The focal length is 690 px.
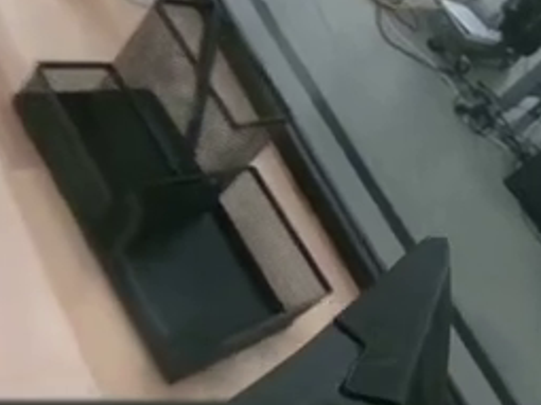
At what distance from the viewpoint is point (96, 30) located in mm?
557

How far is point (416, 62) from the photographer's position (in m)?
3.005

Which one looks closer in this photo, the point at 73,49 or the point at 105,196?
the point at 105,196

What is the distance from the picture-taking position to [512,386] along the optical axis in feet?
6.800

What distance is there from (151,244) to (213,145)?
74mm

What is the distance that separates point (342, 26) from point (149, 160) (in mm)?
2422

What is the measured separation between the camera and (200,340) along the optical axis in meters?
0.444

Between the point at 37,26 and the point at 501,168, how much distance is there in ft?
8.704

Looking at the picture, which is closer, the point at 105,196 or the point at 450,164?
the point at 105,196

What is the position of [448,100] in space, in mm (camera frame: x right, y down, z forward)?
(794, -455, 2986)

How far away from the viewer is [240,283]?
492mm

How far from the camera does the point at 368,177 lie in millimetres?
2261

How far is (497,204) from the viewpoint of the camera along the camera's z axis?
8.835 feet

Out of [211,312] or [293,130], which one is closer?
[211,312]

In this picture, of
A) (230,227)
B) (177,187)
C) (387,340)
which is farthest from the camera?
(230,227)

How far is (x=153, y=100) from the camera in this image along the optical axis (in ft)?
1.593

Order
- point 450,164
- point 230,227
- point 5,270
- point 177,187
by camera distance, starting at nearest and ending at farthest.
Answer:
point 5,270 → point 177,187 → point 230,227 → point 450,164

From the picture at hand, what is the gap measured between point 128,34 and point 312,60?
194.6cm

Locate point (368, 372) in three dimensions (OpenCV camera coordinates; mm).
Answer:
(9, 16, 65)

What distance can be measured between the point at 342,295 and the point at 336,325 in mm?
474

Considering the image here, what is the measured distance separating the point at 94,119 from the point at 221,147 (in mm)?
85

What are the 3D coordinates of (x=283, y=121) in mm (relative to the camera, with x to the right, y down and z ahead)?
(10, -52, 451)

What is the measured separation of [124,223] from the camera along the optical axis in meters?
0.416
